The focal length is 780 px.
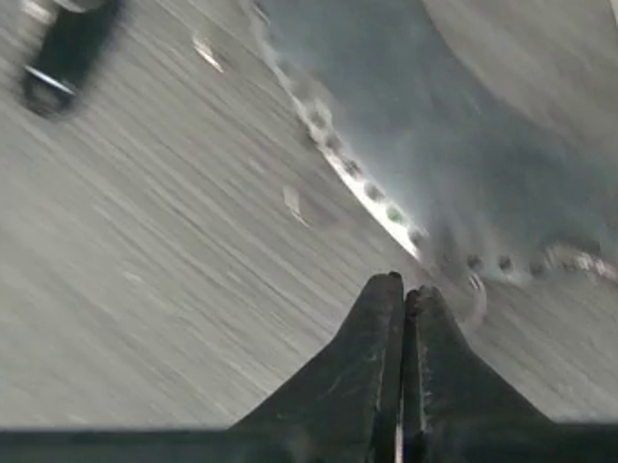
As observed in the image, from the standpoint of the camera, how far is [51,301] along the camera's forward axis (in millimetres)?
267

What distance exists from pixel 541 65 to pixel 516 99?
0.043 feet

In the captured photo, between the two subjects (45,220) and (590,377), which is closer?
(590,377)

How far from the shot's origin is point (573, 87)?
0.751 feet

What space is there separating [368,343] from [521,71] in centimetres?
15.1

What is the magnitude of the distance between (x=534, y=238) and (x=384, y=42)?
77mm

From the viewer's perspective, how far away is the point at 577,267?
230 millimetres

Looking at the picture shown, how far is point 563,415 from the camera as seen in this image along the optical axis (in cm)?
23.1

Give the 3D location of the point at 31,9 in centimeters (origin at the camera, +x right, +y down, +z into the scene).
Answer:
(-8.9, -7.3, 26.6)

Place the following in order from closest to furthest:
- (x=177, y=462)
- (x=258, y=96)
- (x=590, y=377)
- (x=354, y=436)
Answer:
(x=177, y=462) → (x=354, y=436) → (x=590, y=377) → (x=258, y=96)

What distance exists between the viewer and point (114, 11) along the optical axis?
0.259 m

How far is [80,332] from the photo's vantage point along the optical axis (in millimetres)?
265

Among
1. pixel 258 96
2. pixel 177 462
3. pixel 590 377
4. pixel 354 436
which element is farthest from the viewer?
pixel 258 96

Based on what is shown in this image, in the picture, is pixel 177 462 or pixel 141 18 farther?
pixel 141 18

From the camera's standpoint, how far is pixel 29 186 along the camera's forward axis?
0.268m

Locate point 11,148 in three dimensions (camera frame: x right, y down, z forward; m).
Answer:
(-0.095, -0.027, 0.269)

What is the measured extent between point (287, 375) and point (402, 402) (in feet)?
0.536

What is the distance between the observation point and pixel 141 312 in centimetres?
26.0

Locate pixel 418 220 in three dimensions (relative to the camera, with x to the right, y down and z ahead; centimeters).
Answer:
(3.5, -0.3, 24.0)

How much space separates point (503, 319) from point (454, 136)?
2.31 inches

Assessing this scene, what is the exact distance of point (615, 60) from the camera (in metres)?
0.226

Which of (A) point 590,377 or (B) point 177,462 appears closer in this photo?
(B) point 177,462

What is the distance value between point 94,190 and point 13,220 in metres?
0.029
